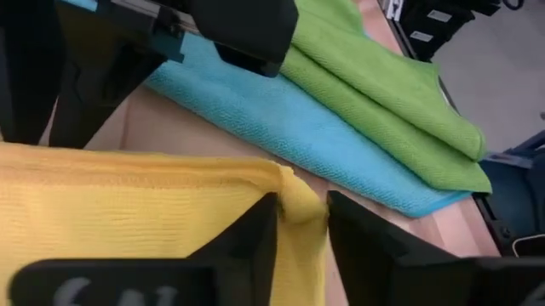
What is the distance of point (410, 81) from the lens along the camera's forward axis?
10.80 inches

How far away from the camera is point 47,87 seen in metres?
0.130

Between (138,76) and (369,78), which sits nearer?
(138,76)

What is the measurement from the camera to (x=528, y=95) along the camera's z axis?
6.383 ft

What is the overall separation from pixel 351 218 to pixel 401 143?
16.6cm

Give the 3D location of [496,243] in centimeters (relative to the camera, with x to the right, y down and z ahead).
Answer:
(18.3, 7.3, 22.5)

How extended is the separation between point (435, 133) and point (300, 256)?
179 mm

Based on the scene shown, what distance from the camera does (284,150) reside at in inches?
7.42

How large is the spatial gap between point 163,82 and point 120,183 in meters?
0.083

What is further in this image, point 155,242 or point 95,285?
point 155,242

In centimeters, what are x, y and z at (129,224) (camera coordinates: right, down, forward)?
(-6.6, 3.2, 12.5)

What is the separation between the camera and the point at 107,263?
0.035 metres

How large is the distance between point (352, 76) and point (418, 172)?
98mm

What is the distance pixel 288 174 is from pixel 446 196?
0.165 metres

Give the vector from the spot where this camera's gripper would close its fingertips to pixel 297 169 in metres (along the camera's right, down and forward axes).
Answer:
(0.006, -0.009, 0.085)

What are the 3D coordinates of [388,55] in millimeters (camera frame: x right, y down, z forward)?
(119, -105, 287)

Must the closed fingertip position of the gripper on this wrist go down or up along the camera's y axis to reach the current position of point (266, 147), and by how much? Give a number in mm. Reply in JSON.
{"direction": "up", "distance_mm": 25}

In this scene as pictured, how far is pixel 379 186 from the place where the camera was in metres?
0.198

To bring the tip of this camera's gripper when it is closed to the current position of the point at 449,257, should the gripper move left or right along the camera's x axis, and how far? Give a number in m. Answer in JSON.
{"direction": "right", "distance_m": 0.026}

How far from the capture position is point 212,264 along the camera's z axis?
0.035 m

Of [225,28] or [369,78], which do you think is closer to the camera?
[225,28]

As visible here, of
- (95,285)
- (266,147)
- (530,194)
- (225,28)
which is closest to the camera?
(95,285)

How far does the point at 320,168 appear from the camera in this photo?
0.626 feet

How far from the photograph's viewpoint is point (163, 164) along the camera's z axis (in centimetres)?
13.3

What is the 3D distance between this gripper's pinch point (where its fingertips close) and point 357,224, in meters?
0.037

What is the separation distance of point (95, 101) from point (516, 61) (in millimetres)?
2984

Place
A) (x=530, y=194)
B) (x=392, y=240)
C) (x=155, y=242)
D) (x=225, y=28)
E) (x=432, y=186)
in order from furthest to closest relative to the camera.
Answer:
(x=530, y=194) > (x=432, y=186) > (x=155, y=242) > (x=225, y=28) > (x=392, y=240)
